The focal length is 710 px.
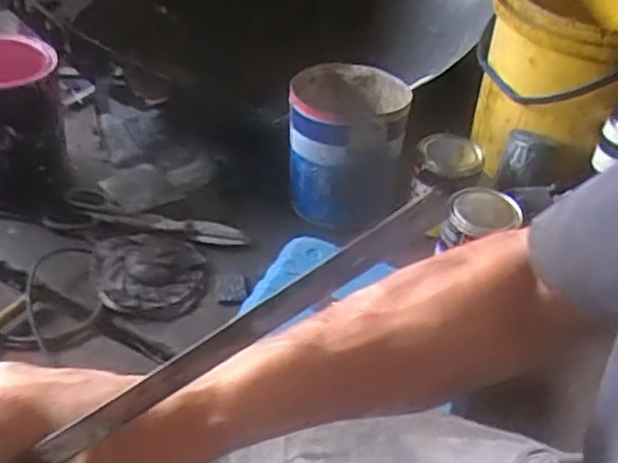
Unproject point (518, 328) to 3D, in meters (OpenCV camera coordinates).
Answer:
(0.114, 0.053, 0.383)

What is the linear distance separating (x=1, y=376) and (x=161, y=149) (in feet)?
2.908

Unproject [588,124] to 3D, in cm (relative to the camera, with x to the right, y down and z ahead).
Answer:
(42.4, -16.3, 106.7)

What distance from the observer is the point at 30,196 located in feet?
3.283

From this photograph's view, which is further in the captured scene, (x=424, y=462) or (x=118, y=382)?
(x=424, y=462)

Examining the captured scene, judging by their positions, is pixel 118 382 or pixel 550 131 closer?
pixel 118 382

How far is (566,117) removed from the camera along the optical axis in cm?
106.0

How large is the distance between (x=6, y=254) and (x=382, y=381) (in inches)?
29.41

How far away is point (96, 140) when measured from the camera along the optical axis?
3.830 ft

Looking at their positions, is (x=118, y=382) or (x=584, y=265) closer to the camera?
(x=118, y=382)

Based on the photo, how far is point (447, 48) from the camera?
125.6cm

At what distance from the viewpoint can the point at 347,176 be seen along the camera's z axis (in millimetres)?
997

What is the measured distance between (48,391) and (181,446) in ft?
0.185

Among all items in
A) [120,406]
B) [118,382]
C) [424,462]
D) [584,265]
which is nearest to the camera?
[120,406]

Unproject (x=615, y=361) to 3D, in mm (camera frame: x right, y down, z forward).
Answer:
(155, 66, 357)

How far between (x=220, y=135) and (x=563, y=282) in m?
0.815

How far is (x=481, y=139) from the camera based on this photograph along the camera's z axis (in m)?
1.162

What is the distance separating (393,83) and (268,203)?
256 mm

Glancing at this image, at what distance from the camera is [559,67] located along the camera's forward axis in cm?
98.3

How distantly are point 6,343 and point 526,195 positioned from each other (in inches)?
28.31

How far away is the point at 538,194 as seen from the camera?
1027 mm

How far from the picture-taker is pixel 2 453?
0.250 meters

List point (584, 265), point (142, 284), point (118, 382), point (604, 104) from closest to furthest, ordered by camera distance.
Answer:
point (118, 382), point (584, 265), point (142, 284), point (604, 104)
